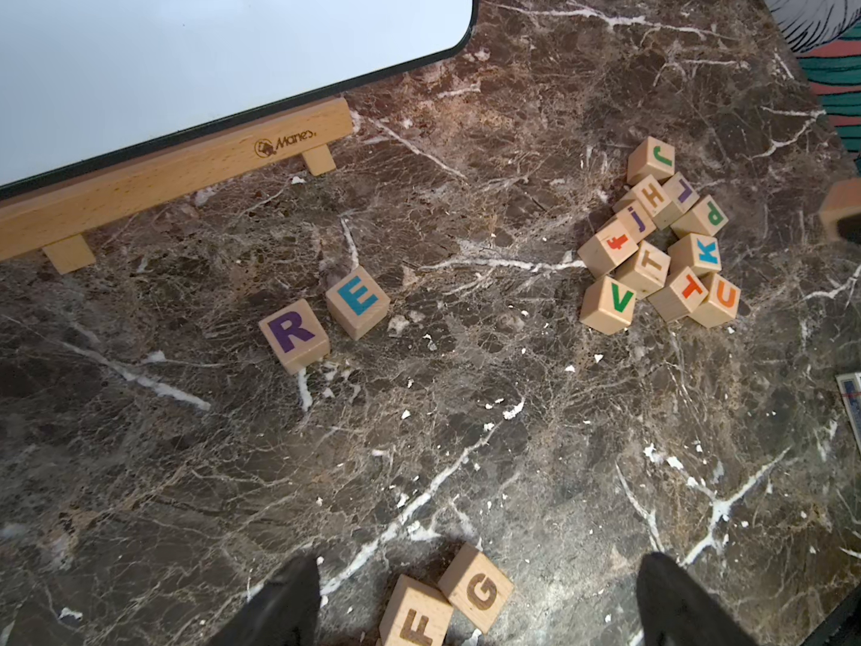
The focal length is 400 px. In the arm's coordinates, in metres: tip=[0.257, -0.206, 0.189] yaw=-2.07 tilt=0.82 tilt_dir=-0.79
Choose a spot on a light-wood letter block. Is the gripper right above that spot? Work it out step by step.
Light-wood letter block: at (417, 617)
Going straight down, the gripper lands at: (390, 514)
Gap right in the image ≈ 0.014 m
Gap up in the image ≈ -0.047 m
Image right, in the arm's axes = (cos(yaw), sin(yaw)) = (cos(-2.07), sin(-2.07)) = (-0.479, -0.878)
Image up, in the arm's axes = (-sin(yaw), cos(yaw)) = (0.878, -0.479)
Move = gap right × image right + gap up × image up = 0.014 × (-0.479, -0.878) + (-0.047) × (0.878, -0.479) = (-0.048, 0.010) m
Target = tip + move = (0.257, -0.206) + (-0.048, 0.010) = (0.209, -0.196) m
Length of the move = √((-0.048)² + 0.010²) = 0.049 m
Lined up (within 0.02 m)? 0.049 ≥ 0.02, so no
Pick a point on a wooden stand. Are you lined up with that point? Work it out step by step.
Wooden stand: at (45, 220)
Going straight down, the gripper lands at: (390, 514)
Gap right in the image ≈ -0.176 m
Gap up in the image ≈ 0.129 m
Image right, in the arm's axes = (cos(yaw), sin(yaw)) = (cos(-2.07), sin(-2.07)) = (-0.479, -0.878)
Image up, in the arm's axes = (-sin(yaw), cos(yaw)) = (0.878, -0.479)
Move = gap right × image right + gap up × image up = -0.176 × (-0.479, -0.878) + 0.129 × (0.878, -0.479) = (0.198, 0.093) m
Target = tip + move = (0.257, -0.206) + (0.198, 0.093) = (0.455, -0.113) m
Length of the move = √(0.198² + 0.093²) = 0.219 m
Lined up (within 0.02 m)? 0.219 ≥ 0.02, so no
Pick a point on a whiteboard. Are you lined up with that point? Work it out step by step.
Whiteboard: at (49, 80)
Going straight down, the gripper lands at: (390, 514)
Gap right in the image ≈ -0.173 m
Gap up in the image ≈ 0.179 m
Image right, in the arm's axes = (cos(yaw), sin(yaw)) = (cos(-2.07), sin(-2.07)) = (-0.479, -0.878)
Image up, in the arm's axes = (-sin(yaw), cos(yaw)) = (0.878, -0.479)
Move = gap right × image right + gap up × image up = -0.173 × (-0.479, -0.878) + 0.179 × (0.878, -0.479) = (0.240, 0.066) m
Target = tip + move = (0.257, -0.206) + (0.240, 0.066) = (0.497, -0.140) m
Length of the move = √(0.240² + 0.066²) = 0.249 m
Lined up (within 0.02 m)? 0.249 ≥ 0.02, so no
